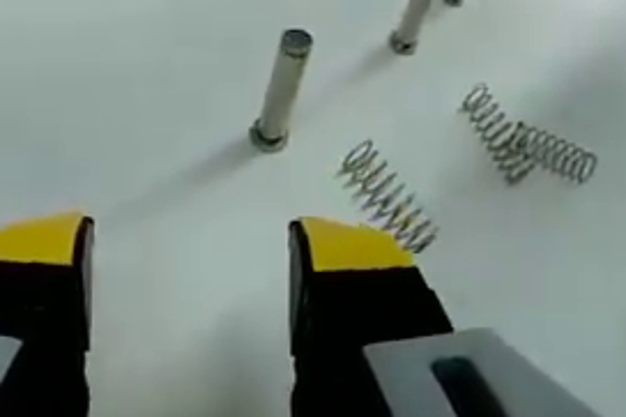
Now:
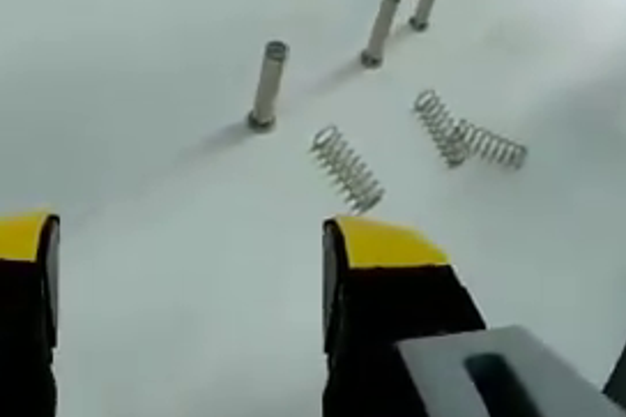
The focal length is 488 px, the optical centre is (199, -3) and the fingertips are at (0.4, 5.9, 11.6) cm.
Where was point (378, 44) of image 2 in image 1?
[414, 24]
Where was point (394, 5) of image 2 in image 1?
out of view
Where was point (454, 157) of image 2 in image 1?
[513, 171]
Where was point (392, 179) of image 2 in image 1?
[437, 203]
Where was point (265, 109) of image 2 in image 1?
[277, 120]
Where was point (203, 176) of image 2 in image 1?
[206, 205]
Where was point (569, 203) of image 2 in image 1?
out of view
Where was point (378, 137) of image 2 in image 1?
[417, 149]
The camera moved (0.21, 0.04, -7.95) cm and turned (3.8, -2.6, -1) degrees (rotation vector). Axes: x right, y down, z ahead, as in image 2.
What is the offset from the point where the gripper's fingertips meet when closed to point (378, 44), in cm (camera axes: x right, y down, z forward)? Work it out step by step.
In image 1: (414, 24)
Lens distortion: large, but it has little effect on this depth
With the camera's turn undone = (414, 24) rotated by (-3.8, 2.6, 1) degrees = (442, 62)
Disparity in x = 442 - 378 = 64 px
Pixels from centre = 442 - 199 = 243 px
Depth = (focal length * move right - pixels from centre * move ahead) / disparity = (488 * 0.21 - 243 * (-7.95)) / 64 = (102.48 - (-1931.85)) / 64 = 2034.33 / 64 = 31.8 cm
Right of the camera: about 12.3 cm
Down from the camera: about 3.2 cm
From the fingertips = (right, down, depth) - fingertips = (12.3, 3.2, 31.8) - (0.4, 5.9, 11.6) = (11.9, -2.7, 20.2) cm
Between the fingers? no
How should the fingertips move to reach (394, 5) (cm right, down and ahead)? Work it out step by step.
In image 1: out of view, so can't triangulate
Estimated depth: about 29.4 cm
Right of the camera: about 12.5 cm
Down from the camera: about 0.5 cm
From the fingertips = (right, down, depth) - fingertips = (12.5, 0.5, 29.4) - (0.4, 5.9, 11.6) = (12.1, -5.4, 17.8) cm
Between the fingers? no
